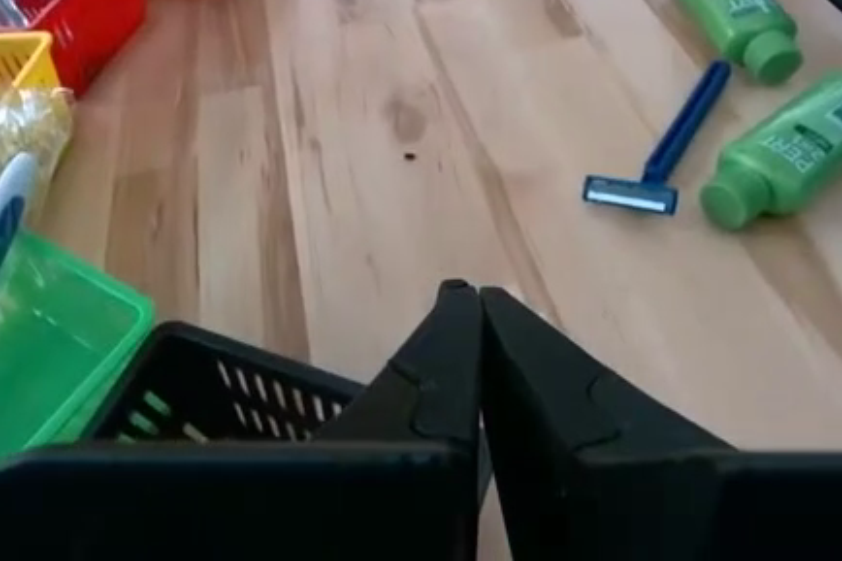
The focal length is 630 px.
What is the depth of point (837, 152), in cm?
26.3
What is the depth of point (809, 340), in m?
0.237
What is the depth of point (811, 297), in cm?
24.8
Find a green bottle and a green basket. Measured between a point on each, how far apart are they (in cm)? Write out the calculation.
Green bottle: pixel (817, 134), depth: about 26.5 cm
Green basket: pixel (59, 346), depth: about 26.2 cm
Gap in the image plane: about 33.3 cm
Depth gap = 26.5 - 26.2 = 0.3 cm
Total distance = sqrt(gap in the image plane^2 + depth gap^2) = sqrt(33.3^2 + 0.3^2) = 33.3 cm
